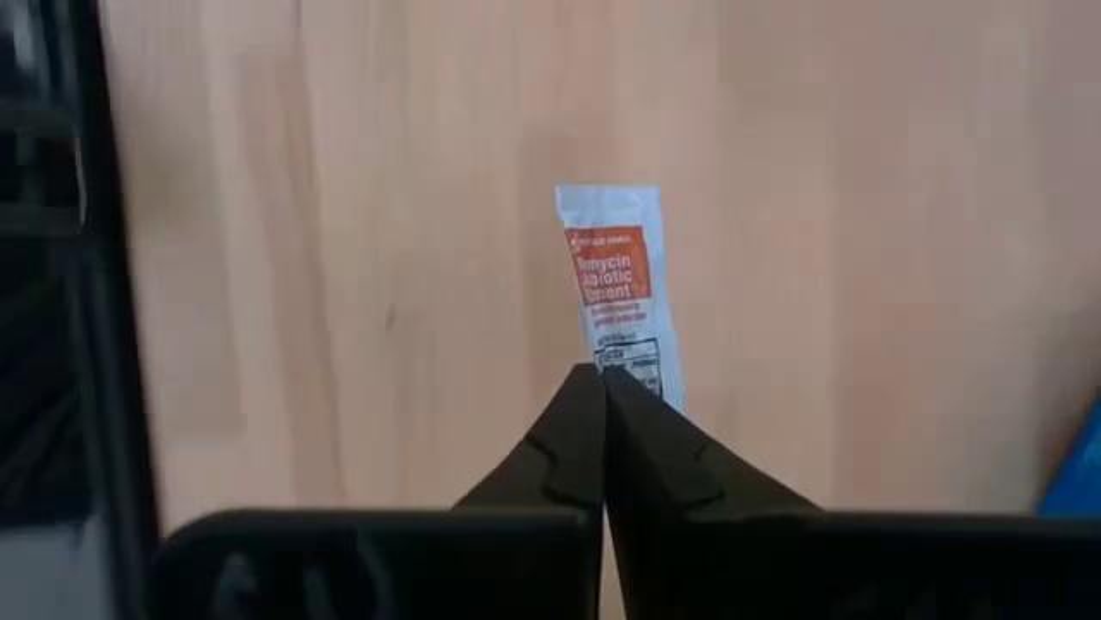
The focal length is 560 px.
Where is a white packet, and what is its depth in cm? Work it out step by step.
Position in the image: (609, 214)
Edge pixels: (582, 303), (666, 293)
Size in pixels = √((666 − 582)² + (303 − 293)²) = 85 px
Physical size ≈ 1.7 cm
Depth = focal length × physical size / size in pixels = 560 × 1.7 / 85 = 11.2 cm
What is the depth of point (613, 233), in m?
0.11
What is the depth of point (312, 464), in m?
0.27
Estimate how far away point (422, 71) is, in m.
0.25
